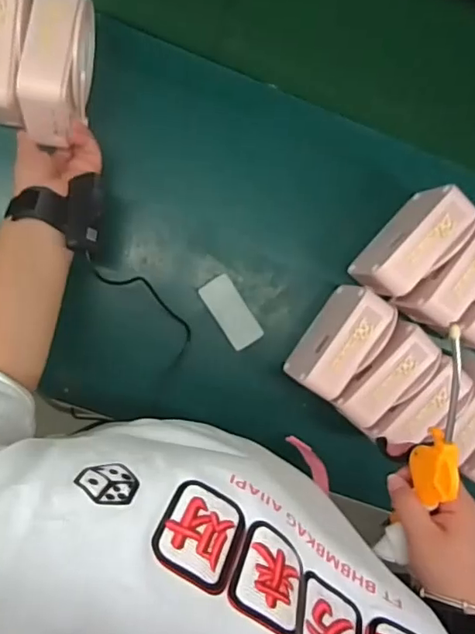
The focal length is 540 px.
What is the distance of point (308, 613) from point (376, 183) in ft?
1.79

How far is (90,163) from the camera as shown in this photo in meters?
0.58

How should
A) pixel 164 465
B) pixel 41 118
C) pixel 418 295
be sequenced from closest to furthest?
pixel 164 465
pixel 41 118
pixel 418 295

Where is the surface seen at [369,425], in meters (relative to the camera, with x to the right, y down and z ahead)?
(0.149, 0.124, 0.623)

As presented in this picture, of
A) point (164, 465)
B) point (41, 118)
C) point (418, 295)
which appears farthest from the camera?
point (418, 295)

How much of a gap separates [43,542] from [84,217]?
33.1cm

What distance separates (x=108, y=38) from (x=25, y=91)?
0.556 ft

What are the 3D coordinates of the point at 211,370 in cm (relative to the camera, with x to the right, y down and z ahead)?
(-3.4, 6.8, 67.2)

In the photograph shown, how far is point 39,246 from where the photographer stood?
48.0 cm

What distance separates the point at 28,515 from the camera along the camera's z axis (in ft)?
0.73

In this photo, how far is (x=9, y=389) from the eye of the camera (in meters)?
0.40

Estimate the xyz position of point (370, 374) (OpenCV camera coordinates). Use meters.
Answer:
(0.146, 0.066, 0.612)

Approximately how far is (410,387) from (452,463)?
169 mm

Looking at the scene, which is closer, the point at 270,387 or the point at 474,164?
the point at 270,387

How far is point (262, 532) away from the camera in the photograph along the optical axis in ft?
0.92

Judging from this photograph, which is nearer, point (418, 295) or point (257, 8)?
point (418, 295)

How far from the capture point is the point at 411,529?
0.48 m

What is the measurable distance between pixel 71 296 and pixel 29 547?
18.40 inches

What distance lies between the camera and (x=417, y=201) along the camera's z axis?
664 millimetres

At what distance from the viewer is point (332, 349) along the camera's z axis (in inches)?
23.65

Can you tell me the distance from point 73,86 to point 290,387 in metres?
0.41

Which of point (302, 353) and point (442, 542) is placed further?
point (302, 353)

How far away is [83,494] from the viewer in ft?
0.82
